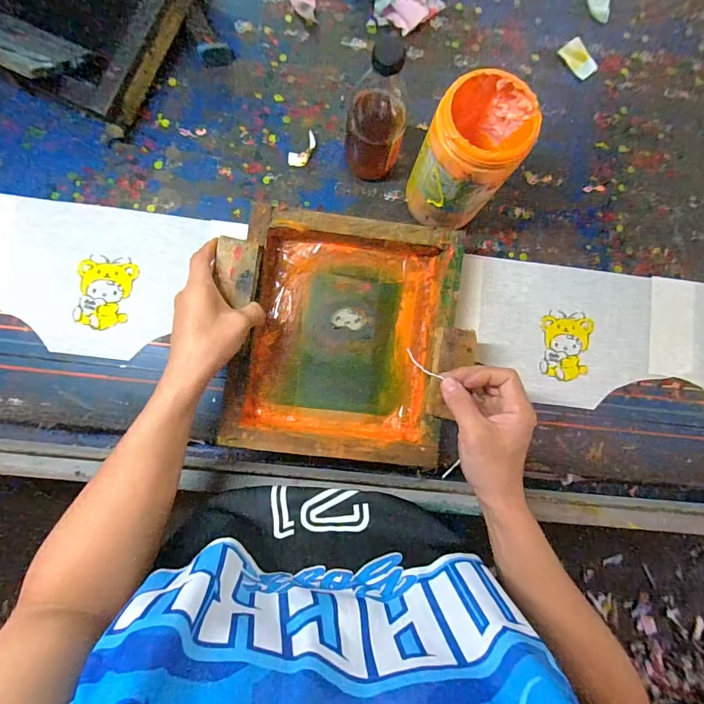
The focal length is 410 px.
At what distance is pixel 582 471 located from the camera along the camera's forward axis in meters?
0.538

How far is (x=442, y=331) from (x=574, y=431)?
0.764 feet

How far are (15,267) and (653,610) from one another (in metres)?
1.988

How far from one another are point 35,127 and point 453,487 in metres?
0.670

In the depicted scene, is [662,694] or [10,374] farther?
[662,694]

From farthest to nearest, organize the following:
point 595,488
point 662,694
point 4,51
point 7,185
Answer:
point 662,694
point 595,488
point 7,185
point 4,51

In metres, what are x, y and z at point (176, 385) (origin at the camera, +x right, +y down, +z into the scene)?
(-0.160, 0.031, 0.376)

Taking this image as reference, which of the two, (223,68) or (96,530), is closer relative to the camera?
(96,530)

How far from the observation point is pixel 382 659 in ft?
0.909

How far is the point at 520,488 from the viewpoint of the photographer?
0.374 m

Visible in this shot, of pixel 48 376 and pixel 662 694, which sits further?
pixel 662 694

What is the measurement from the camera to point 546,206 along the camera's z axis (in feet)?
1.793

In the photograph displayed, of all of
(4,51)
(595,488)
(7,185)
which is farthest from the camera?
(595,488)

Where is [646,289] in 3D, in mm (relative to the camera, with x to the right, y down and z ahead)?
(388, -82, 545)

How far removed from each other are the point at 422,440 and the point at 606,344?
27.7 cm

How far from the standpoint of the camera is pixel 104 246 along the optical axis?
50.1cm

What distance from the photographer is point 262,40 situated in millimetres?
543

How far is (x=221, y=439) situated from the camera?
1.485 ft

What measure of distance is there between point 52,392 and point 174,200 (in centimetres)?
27.3

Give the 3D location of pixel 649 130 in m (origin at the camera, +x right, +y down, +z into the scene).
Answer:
(0.404, -0.300, 0.562)

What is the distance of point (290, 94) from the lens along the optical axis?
0.547 meters

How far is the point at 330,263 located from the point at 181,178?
0.713 feet

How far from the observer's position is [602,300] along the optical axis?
1.763 feet
